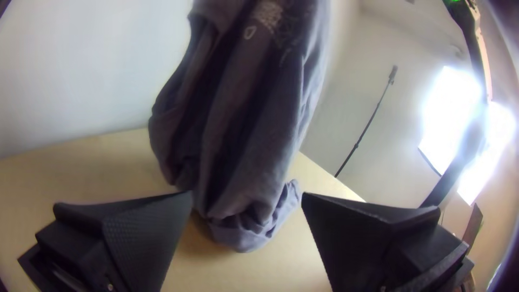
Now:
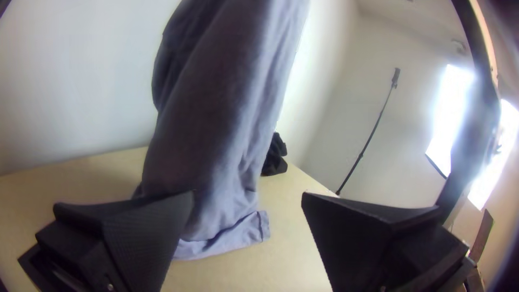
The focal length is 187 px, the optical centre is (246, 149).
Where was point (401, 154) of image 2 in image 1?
[394, 147]
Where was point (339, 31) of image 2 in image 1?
[340, 25]
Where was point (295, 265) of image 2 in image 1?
[305, 237]
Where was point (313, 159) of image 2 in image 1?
[308, 148]
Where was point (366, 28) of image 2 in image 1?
[367, 24]
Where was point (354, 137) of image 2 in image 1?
[350, 128]
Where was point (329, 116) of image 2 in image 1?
[326, 107]
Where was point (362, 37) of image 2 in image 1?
[362, 32]
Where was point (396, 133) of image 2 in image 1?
[390, 127]
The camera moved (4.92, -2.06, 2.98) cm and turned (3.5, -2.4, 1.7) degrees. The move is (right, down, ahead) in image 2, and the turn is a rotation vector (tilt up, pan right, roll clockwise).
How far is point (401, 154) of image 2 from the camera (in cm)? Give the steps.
Same point in image 1: (394, 147)
Lens distortion: too large to triangulate
Depth ≈ 121.5 cm
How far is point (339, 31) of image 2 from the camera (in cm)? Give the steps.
Same point in image 1: (340, 25)
Lens distortion: too large to triangulate
Depth ≈ 113.1 cm
